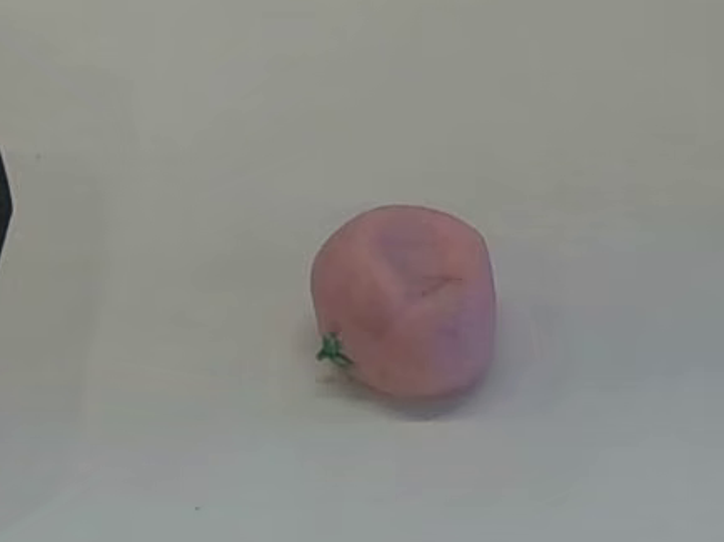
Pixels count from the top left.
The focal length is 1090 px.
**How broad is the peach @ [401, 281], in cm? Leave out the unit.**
6

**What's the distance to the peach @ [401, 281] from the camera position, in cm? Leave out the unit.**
37

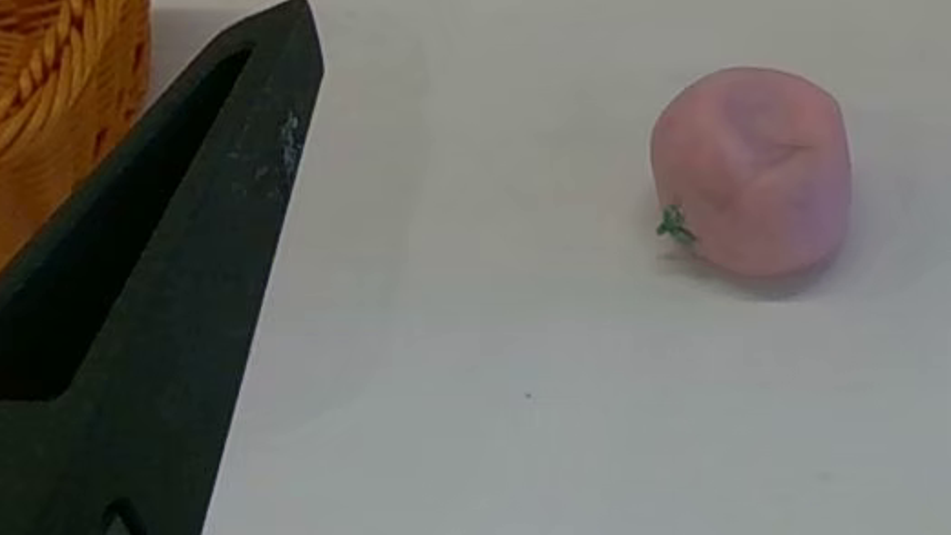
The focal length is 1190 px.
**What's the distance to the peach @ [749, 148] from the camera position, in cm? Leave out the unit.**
37

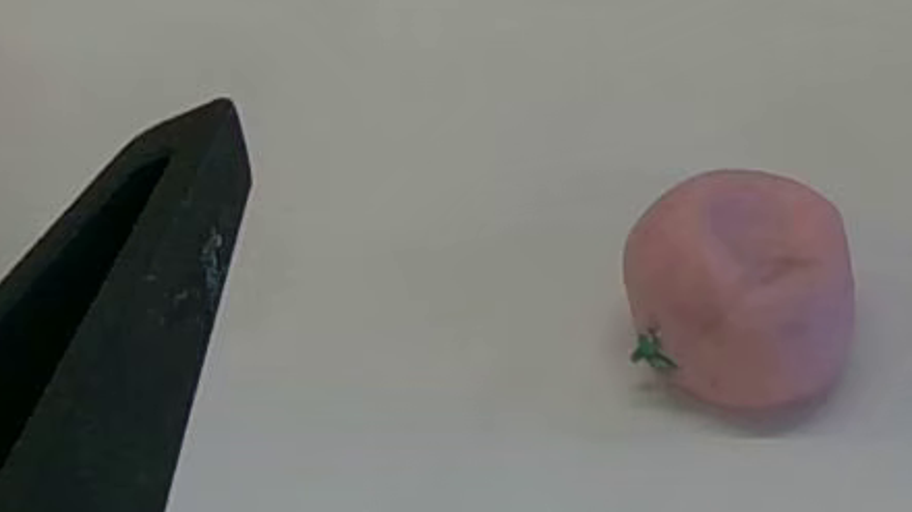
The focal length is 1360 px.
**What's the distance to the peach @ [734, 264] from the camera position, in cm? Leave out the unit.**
37

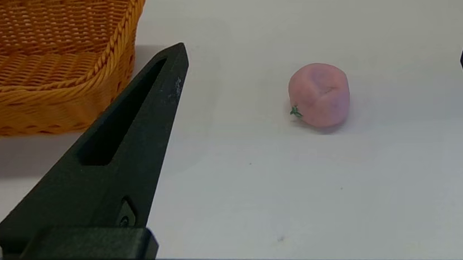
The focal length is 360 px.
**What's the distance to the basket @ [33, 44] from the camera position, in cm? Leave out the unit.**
50

